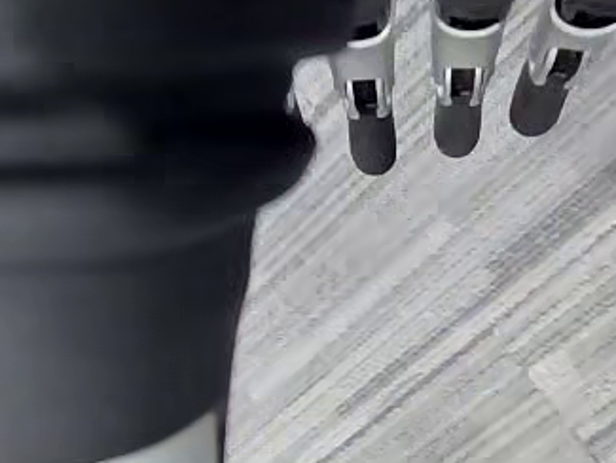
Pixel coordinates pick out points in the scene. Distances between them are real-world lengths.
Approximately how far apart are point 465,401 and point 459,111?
0.44 metres

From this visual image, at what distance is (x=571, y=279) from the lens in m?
0.51

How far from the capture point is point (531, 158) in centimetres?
53.6

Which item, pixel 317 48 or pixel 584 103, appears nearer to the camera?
pixel 317 48

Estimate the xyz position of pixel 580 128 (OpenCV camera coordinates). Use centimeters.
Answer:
(25.3, -9.7, 51.6)

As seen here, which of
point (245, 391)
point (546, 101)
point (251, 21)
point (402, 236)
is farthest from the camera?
point (245, 391)

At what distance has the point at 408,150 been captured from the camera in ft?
1.95

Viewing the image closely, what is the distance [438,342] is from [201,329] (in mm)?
537

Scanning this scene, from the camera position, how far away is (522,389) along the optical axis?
530 mm

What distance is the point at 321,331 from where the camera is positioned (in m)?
0.64

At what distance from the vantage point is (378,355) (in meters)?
0.60

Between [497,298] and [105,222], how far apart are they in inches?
21.10

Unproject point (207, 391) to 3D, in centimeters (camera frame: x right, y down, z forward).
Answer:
(-1.2, 1.9, 7.0)

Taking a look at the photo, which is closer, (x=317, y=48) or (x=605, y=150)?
(x=317, y=48)

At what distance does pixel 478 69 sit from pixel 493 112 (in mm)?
419

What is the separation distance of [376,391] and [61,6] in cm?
59.3

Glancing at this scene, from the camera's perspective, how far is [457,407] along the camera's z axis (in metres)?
0.56

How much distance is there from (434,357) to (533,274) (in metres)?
0.13

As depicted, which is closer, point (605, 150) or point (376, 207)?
point (605, 150)

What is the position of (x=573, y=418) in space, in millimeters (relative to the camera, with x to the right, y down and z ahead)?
(248, 176, 507)

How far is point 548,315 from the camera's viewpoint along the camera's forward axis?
1.706 feet

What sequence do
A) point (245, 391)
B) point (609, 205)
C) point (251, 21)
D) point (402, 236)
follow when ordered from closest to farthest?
point (251, 21) < point (609, 205) < point (402, 236) < point (245, 391)

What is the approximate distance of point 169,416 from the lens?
0.212 ft
